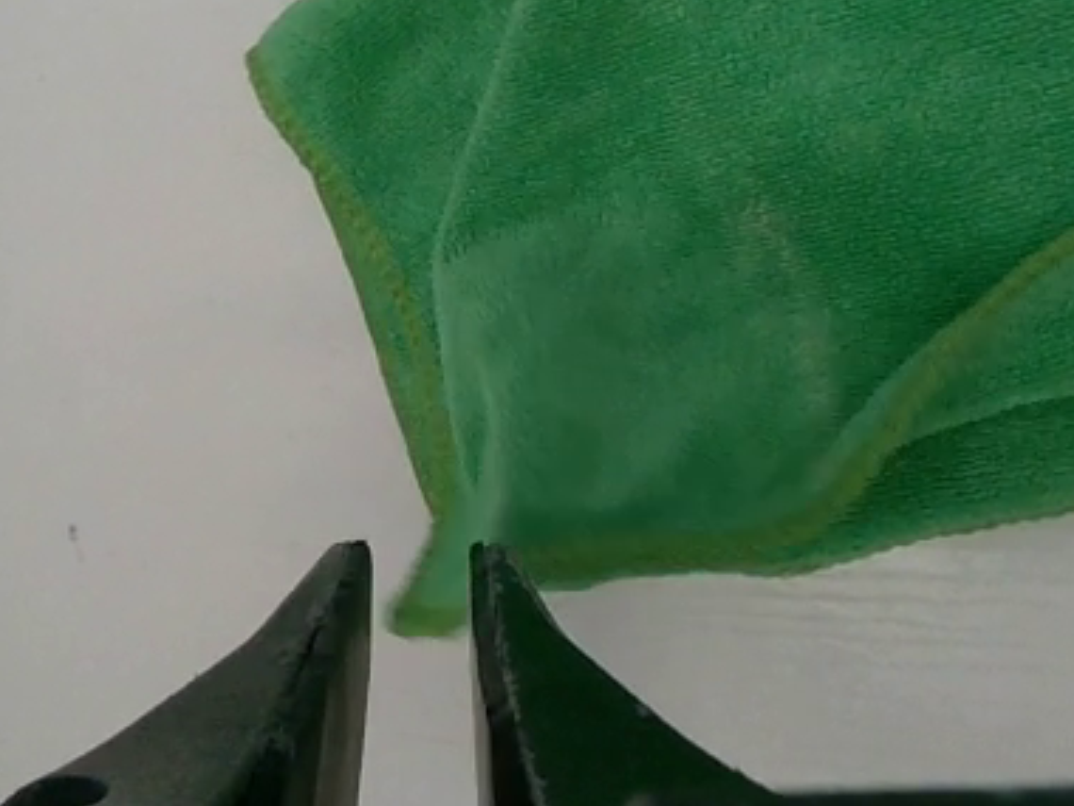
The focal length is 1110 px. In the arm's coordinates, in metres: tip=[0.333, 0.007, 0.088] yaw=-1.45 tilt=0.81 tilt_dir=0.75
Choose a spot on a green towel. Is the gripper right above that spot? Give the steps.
Green towel: pixel (835, 145)
Where the gripper would land: (618, 446)
Offset right in the picture ≈ 0.035 m
Offset up in the picture ≈ 0.054 m
Picture right, in the arm's axes = (cos(yaw), sin(yaw)) = (cos(-1.45), sin(-1.45)) = (0.121, -0.993)
Picture up, in the arm's axes = (-sin(yaw), cos(yaw)) = (0.993, 0.121)
Move = offset right × picture right + offset up × picture up = 0.035 × (0.121, -0.993) + 0.054 × (0.993, 0.121) = (0.058, -0.028) m
New position = tip + move = (0.333, 0.007) + (0.058, -0.028) = (0.391, -0.021) m
Length of the move = √(0.058² + (-0.028)²) = 0.064 m
Lined up (within 0.02 m)? 0.064 ≥ 0.02, so no
